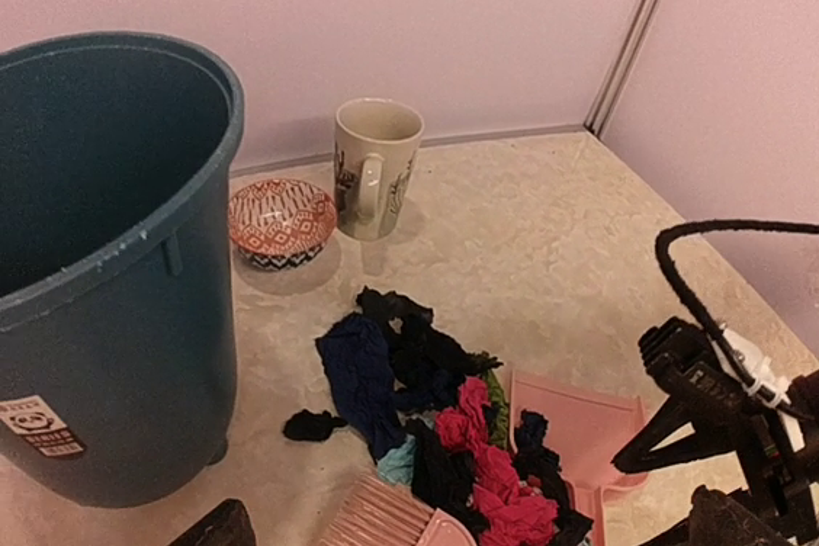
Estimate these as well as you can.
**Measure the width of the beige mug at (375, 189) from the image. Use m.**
Approx. 0.080 m

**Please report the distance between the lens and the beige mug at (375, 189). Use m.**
Approx. 0.474 m

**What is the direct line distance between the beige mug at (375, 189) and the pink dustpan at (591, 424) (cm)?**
Approx. 30.5 cm

